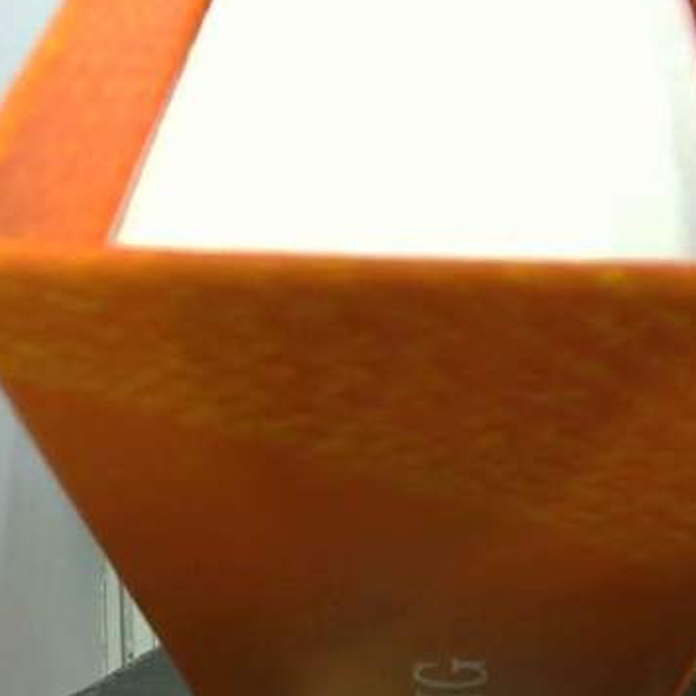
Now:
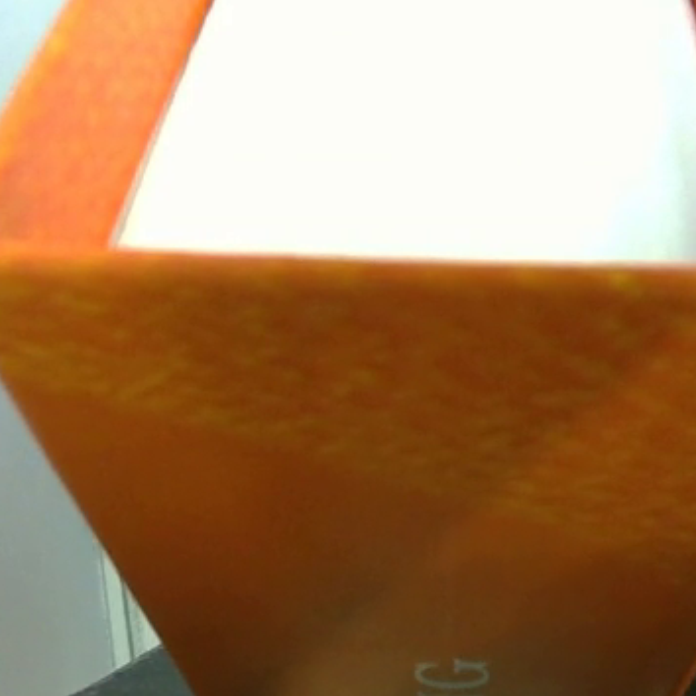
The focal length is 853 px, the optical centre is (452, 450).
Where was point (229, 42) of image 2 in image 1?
moved
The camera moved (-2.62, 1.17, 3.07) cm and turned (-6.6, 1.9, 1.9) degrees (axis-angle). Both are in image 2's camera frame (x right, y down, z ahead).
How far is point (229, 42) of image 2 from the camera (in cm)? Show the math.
Match in image 1: it moved, so can't triangulate
Estimated depth ≈ 7.0 cm
